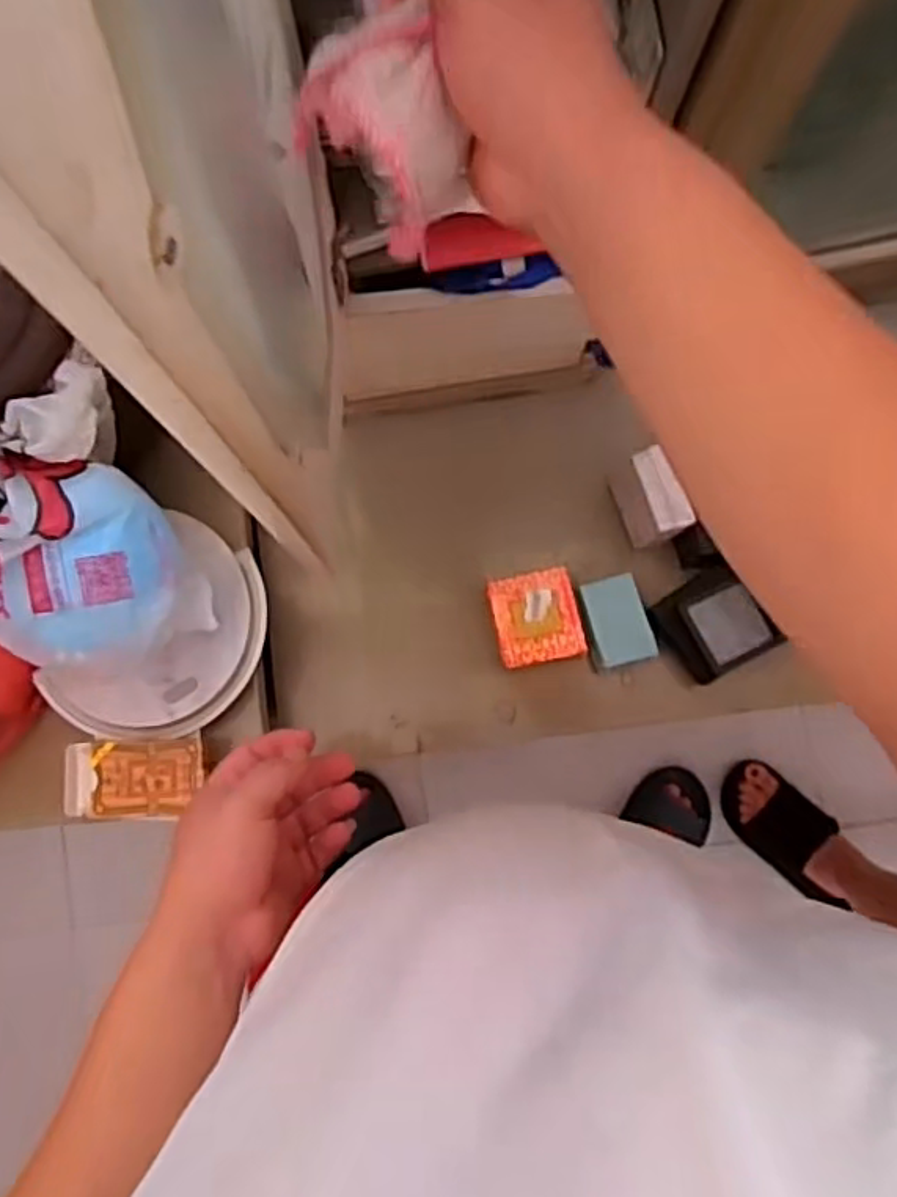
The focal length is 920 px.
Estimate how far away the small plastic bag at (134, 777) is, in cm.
70.9
